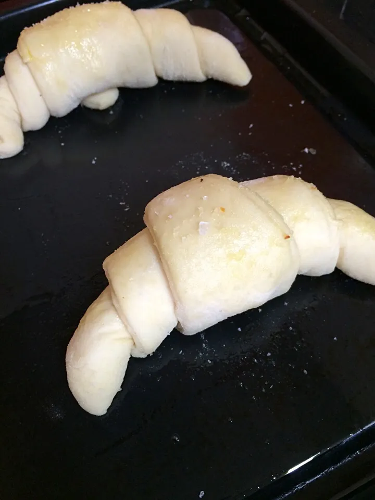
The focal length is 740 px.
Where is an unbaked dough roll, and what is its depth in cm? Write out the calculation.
Pixel: (220, 249)
Opposite edges: (174, 187), (260, 304)
Apparent size = √((260 - 174)² + (304 - 187)²) = 145 px
Real size ≈ 5.6 cm
Depth = focal length · real size / apparent size = 740 · 5.6 / 145 = 28.6 cm
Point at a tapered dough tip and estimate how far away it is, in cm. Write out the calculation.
Pixel: (98, 357)
Opposite edges: (91, 414), (107, 287)
Apparent size = √((107 - 91)² + (414 - 287)²) = 128 px
Real size ≈ 5.0 cm
Depth = focal length · real size / apparent size = 740 · 5.0 / 128 = 28.9 cm
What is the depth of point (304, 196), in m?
0.305
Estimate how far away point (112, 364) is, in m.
0.285
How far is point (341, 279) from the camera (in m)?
0.328
